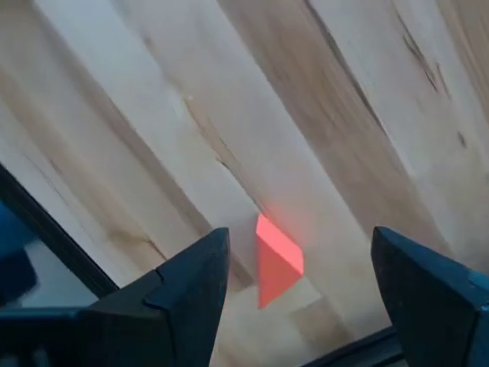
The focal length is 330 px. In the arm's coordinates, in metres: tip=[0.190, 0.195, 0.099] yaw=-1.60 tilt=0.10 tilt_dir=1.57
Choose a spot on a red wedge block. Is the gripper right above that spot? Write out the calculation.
Red wedge block: pixel (277, 261)
Where the gripper would land: (307, 153)
Error right in the image ≈ -0.016 m
Error up in the image ≈ -0.063 m
Image right, in the arm's axes = (cos(yaw), sin(yaw)) = (cos(-1.60), sin(-1.60)) = (-0.029, -1.000)
Image up, in the arm's axes = (-sin(yaw), cos(yaw)) = (1.000, -0.029)
Move = error right × image right + error up × image up = -0.016 × (-0.029, -1.000) + (-0.063) × (1.000, -0.029) = (-0.063, 0.018) m
Target = tip + move = (0.190, 0.195) + (-0.063, 0.018) = (0.127, 0.213) m
Distance to move = √((-0.063)² + 0.018²) = 0.066 m
Lined up (within 0.02 m)? 0.066 ≥ 0.02, so no
